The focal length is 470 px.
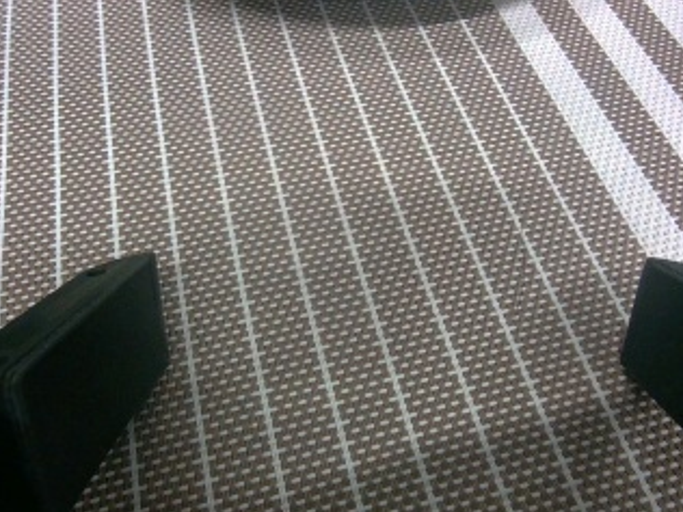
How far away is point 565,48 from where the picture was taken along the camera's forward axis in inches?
5.21

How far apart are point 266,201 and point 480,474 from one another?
0.240 feet

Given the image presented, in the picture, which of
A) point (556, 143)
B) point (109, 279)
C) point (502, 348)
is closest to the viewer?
point (109, 279)

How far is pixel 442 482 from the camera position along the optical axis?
8.5 cm

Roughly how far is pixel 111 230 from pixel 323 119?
58 mm

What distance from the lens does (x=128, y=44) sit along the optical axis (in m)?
0.135

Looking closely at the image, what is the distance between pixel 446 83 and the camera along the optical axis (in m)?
0.127

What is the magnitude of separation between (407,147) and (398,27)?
44 mm

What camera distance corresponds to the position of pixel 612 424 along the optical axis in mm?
89

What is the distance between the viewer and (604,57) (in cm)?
13.1

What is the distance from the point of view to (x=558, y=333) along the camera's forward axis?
97 mm

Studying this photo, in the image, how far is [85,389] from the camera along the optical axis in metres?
0.063

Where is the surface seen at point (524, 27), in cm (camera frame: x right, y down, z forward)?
(5.4, -6.7, 13.6)

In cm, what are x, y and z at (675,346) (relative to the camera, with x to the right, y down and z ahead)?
(5.3, 1.4, 7.3)

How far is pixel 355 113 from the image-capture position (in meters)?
0.123

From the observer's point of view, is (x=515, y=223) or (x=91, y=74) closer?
(x=515, y=223)

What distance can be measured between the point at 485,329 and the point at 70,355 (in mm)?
75

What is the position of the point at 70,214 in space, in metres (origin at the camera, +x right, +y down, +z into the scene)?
(-0.063, -0.010, 0.110)

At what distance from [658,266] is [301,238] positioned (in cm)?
6.9

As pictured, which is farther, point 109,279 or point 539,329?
point 539,329

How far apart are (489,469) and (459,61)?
10.4 centimetres

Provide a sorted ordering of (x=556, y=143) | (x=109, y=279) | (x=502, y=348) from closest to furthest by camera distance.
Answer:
(x=109, y=279) → (x=502, y=348) → (x=556, y=143)
